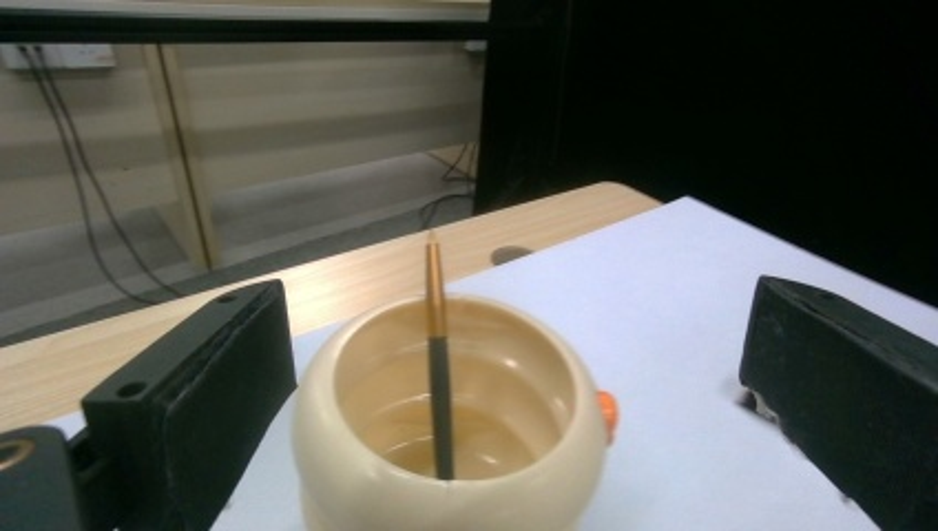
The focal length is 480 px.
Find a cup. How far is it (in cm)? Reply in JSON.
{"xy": [379, 472], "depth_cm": 12.3}
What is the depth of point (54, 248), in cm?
113.5
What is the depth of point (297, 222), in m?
1.662
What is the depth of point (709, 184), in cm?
115.8
